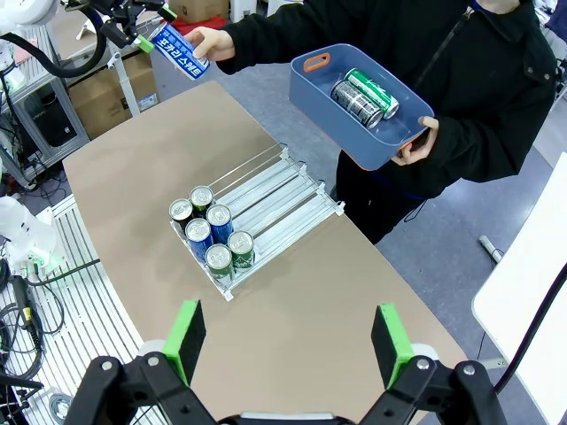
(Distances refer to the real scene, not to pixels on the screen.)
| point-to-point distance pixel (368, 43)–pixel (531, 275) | 86 cm. |
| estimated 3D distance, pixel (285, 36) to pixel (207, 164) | 41 cm. |
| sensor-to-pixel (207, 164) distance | 87 cm. |
